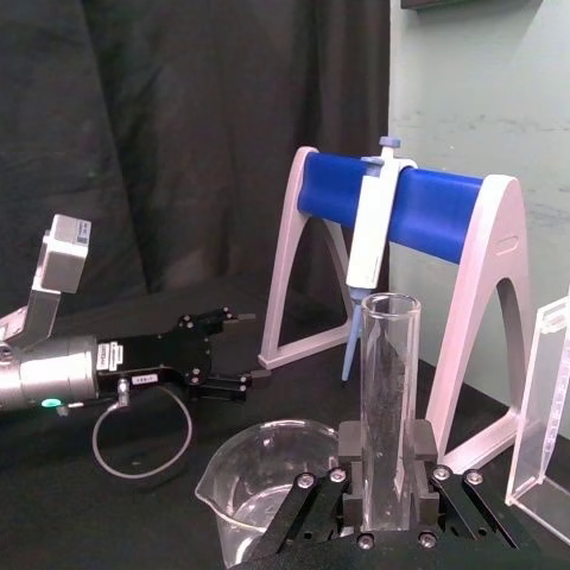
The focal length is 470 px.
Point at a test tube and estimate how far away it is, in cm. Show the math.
Location: (391, 480)
Edge pixels: (361, 412), (415, 412)
Size in the image = 415 - 361 = 54 px
True size: about 1.6 cm
Distance from the camera = focal length * true size / size in the image = 470 * 1.6 / 54 = 13.9 cm
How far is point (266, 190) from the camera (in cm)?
88.7
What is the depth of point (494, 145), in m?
0.78
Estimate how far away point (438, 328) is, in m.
1.02
